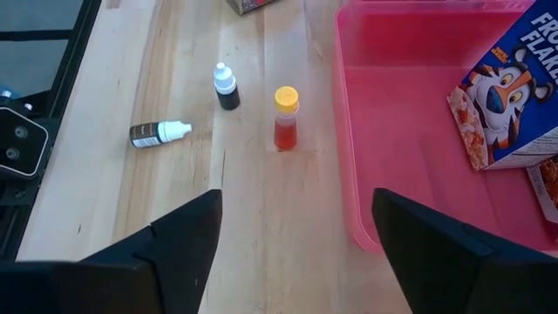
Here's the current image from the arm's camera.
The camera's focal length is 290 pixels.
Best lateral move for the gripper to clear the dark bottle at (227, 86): right.
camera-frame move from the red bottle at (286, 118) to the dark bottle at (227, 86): 4.7 cm to the left, 3.0 cm up and 3.2 cm forward
